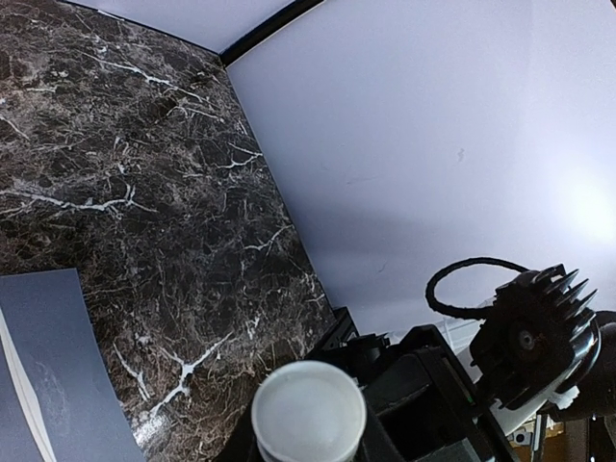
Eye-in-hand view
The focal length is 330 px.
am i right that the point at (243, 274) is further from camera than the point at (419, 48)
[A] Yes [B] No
[B] No

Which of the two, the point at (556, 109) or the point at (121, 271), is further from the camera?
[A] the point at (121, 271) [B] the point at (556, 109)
[B] the point at (556, 109)

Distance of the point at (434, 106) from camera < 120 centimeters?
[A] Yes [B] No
[A] Yes

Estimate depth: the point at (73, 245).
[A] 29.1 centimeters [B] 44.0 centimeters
[A] 29.1 centimeters

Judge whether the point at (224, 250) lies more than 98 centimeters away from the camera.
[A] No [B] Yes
[A] No

